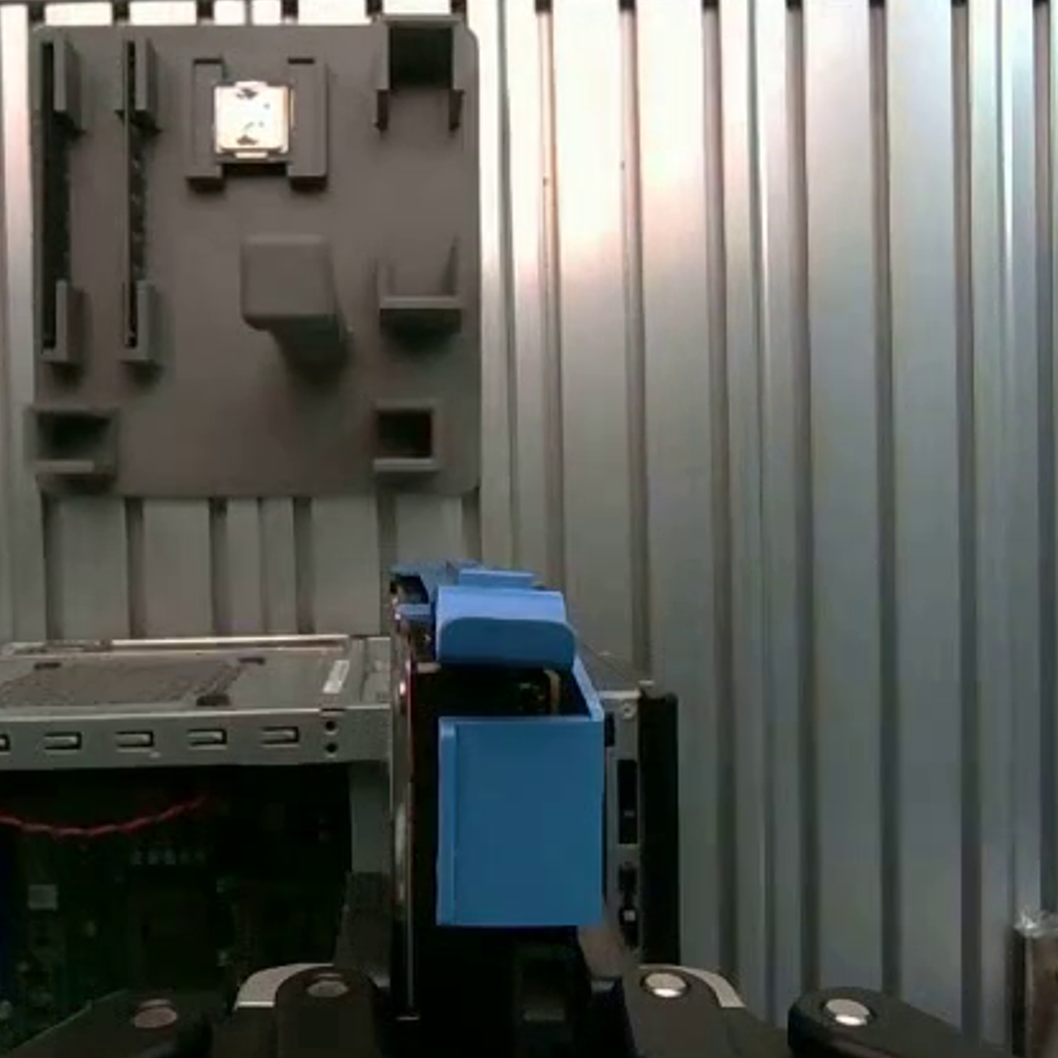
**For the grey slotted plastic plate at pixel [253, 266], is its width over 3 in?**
Yes

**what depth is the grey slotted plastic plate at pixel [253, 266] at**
32.9 cm

